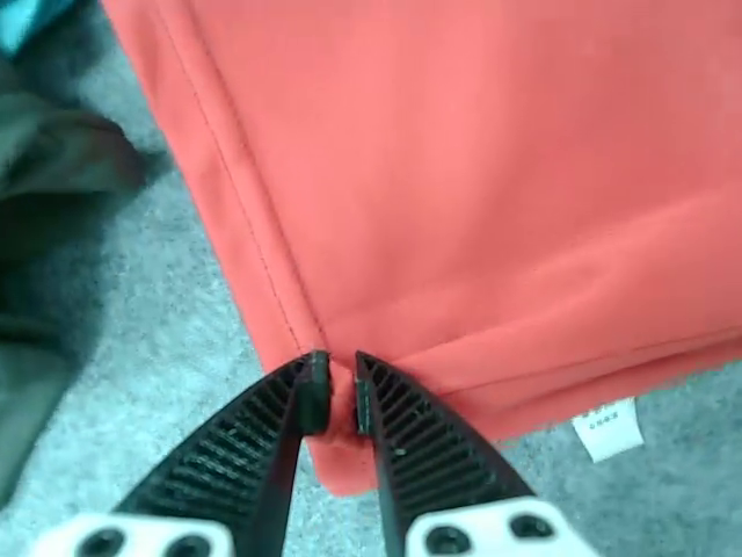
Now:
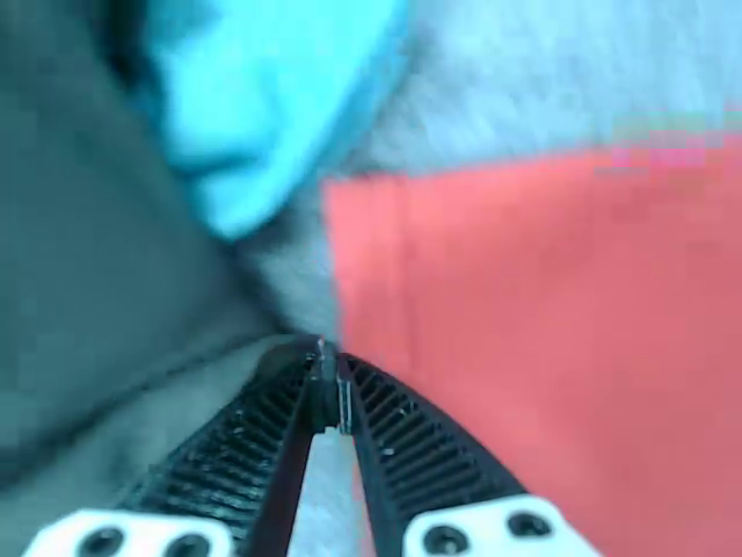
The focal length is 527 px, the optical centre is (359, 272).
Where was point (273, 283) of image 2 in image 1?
[91, 99]
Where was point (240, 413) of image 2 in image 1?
on the gripper
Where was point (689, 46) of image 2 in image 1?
out of view
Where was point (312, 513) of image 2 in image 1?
[198, 327]
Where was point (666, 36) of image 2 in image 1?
out of view
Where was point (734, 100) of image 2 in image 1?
out of view
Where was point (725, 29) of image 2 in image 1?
out of view
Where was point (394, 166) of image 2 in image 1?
out of view
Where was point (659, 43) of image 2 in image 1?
out of view
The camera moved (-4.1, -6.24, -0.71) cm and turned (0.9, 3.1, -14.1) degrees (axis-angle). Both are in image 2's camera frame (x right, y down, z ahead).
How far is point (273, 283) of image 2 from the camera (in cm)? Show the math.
Match in image 1: (91, 99)
Lens distortion: small
Without the rotation = (91, 99) rotated by (-0.9, -3.1, 14.1) degrees = (107, 39)
Disparity in y = 39 - 283 = -244 px
Pixels from centre = 39 - 272 = -233 px
Depth = (focal length * move down - pixels from centre * move ahead) / disparity = (527 * (-6.24) - (-233) * (-0.71)) / (-244) = (-3288.48 - 165.43) / (-244) = -3453.91 / (-244) = 14.2 cm
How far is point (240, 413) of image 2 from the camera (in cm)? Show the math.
Match in image 1: it moves with the camera, so can't triangulate
Depth by eye ~ 9.9 cm
